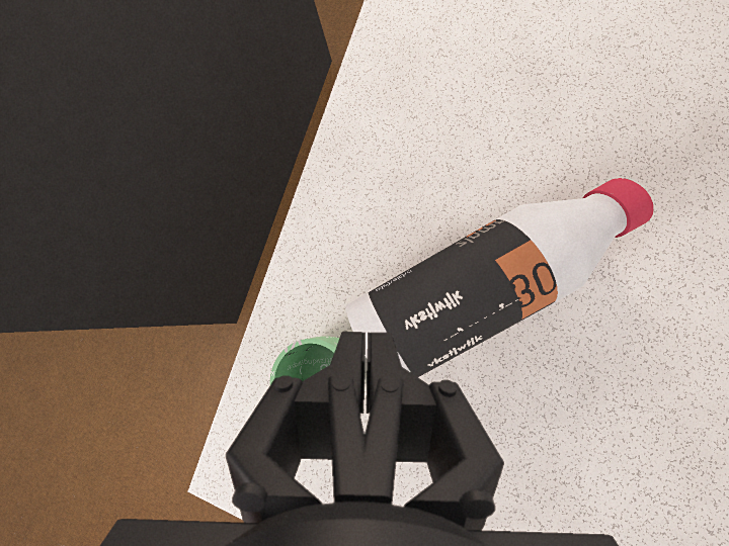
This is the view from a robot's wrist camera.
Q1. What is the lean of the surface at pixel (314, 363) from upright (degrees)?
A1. 90°

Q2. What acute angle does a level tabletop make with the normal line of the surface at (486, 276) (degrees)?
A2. 85°

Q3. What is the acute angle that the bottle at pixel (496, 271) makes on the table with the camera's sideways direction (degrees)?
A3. 29°

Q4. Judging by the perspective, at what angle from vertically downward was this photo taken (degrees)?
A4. 12°

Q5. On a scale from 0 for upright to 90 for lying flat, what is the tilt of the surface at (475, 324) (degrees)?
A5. 57°

